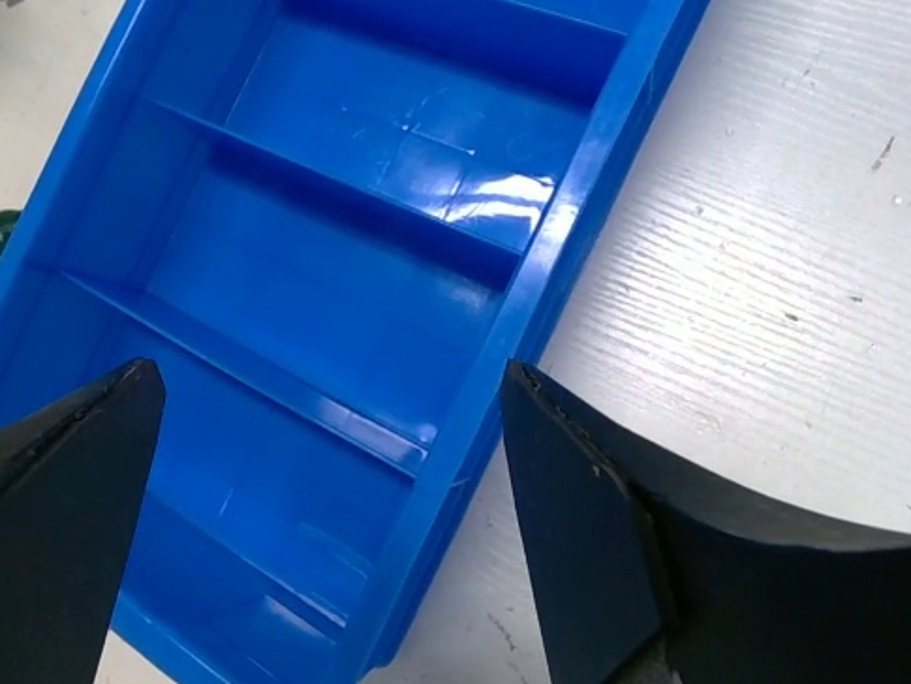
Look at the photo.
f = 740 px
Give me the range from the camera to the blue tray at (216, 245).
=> 34.9 centimeters
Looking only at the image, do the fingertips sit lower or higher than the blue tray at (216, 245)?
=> lower
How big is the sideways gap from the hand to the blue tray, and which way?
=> left by 6.3 centimeters
